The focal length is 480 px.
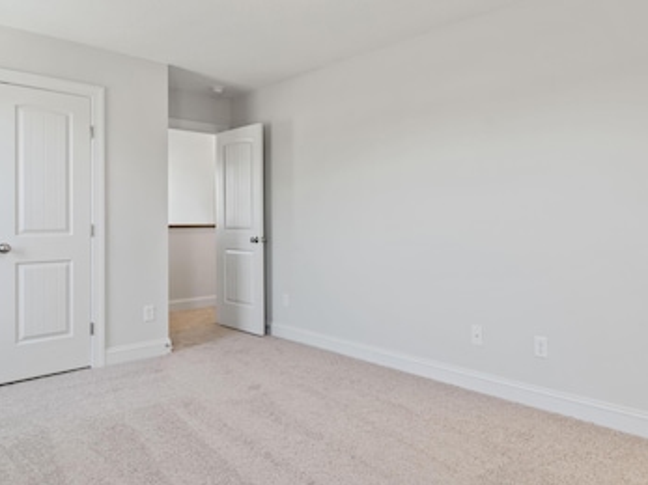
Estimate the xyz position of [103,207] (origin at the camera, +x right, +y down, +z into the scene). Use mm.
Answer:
(-1685, -273, 3801)

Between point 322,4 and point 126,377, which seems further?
point 126,377

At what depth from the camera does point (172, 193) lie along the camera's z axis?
689cm

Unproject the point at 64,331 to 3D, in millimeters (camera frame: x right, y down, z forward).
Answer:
(-1900, 650, 3680)

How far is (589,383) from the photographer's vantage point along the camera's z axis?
259cm

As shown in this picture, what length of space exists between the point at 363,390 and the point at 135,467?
1.44 m

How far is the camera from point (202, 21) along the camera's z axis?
3196 mm

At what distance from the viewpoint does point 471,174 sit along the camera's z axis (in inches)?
123

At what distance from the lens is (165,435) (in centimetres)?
255

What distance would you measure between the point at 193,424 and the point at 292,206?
7.68 ft

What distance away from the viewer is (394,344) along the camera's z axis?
367 cm

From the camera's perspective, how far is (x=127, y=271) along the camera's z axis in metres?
3.96

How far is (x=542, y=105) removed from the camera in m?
2.74

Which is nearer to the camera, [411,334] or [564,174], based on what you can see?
[564,174]

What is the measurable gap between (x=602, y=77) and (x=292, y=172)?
274 cm

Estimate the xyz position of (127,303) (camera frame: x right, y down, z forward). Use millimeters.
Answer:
(-1560, 483, 3967)

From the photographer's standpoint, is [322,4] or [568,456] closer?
[568,456]

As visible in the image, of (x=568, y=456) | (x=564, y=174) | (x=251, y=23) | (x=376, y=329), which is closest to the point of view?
(x=568, y=456)

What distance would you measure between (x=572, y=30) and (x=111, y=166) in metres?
3.38

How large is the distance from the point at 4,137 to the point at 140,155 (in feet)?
2.99

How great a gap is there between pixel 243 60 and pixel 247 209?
145 cm

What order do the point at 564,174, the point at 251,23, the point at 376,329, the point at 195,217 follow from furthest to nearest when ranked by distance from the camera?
the point at 195,217, the point at 376,329, the point at 251,23, the point at 564,174

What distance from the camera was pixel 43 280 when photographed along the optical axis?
358 centimetres
